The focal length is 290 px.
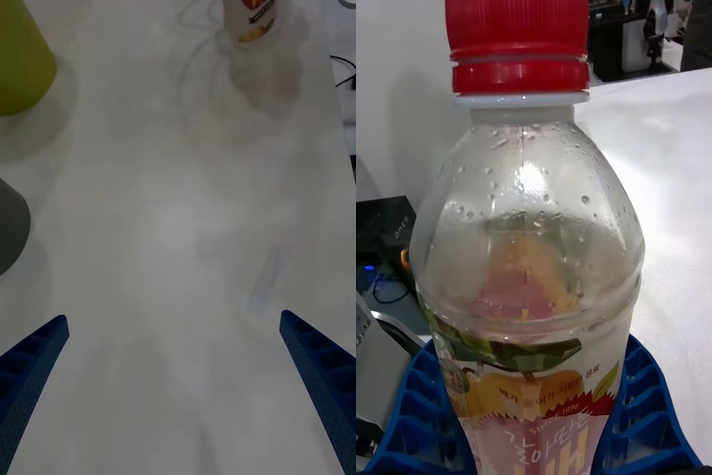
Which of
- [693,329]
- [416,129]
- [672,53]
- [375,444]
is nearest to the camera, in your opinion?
[693,329]

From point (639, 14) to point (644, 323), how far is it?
2.33 m

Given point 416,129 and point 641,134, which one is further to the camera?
point 416,129

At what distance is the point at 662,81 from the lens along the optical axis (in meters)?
0.74

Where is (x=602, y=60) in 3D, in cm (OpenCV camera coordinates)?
(53.1, -132.7, 213.6)

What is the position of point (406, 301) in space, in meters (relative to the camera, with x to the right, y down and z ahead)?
(-0.555, 0.277, 1.299)

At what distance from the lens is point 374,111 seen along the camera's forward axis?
905mm

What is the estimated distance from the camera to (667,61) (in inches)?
84.05

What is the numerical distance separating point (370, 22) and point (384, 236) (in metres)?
0.58

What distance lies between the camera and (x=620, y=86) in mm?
764

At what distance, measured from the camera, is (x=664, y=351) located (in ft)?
0.77

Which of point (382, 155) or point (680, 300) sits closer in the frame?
point (680, 300)

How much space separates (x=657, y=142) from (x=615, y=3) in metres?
2.13

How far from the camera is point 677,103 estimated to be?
619 millimetres

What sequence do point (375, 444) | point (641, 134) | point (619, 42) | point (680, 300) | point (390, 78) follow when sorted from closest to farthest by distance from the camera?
point (680, 300), point (375, 444), point (641, 134), point (390, 78), point (619, 42)

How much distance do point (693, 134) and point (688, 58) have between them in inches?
25.10

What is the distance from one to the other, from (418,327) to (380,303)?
29.6cm

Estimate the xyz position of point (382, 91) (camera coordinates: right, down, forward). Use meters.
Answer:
(-0.446, -0.447, 0.865)

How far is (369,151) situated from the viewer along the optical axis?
1.00m

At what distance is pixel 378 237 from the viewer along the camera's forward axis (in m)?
0.89

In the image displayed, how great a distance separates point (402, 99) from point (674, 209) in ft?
2.84

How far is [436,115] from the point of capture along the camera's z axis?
3.003 feet

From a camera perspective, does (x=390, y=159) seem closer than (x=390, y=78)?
No
